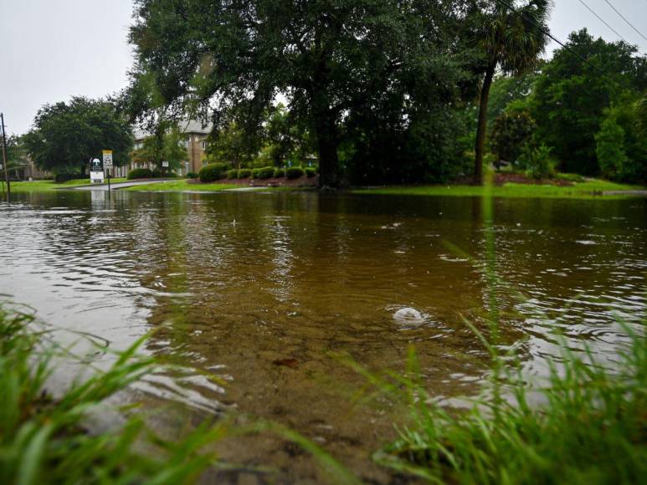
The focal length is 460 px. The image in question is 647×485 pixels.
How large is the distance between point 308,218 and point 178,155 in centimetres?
5846

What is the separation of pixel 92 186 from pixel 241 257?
44083 millimetres

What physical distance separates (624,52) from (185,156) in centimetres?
5853

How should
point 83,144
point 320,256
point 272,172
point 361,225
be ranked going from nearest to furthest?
point 320,256
point 361,225
point 272,172
point 83,144

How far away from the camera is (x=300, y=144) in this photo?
30609mm

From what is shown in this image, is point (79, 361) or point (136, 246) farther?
point (136, 246)

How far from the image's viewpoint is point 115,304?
139 inches

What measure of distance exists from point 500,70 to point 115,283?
28.2m

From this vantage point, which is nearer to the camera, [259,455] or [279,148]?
[259,455]

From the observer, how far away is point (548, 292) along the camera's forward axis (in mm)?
4070

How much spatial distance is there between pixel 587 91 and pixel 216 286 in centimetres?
4810

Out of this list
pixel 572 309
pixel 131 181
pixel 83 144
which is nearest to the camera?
pixel 572 309

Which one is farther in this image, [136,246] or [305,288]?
[136,246]

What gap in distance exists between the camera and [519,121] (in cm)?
3291

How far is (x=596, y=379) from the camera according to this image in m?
1.67

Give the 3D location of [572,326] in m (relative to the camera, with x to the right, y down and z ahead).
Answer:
(1.69, 0.57, 3.10)

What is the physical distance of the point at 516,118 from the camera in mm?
33062

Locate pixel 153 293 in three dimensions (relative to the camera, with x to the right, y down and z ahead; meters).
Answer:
(-1.46, 0.44, 3.93)

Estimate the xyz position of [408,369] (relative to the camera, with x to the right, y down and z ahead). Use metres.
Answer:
(0.42, 0.63, 2.25)

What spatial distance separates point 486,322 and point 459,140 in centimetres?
2778

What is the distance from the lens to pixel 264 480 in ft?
4.40

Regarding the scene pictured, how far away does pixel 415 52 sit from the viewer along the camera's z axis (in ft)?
59.3

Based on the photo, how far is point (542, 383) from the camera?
2.26m
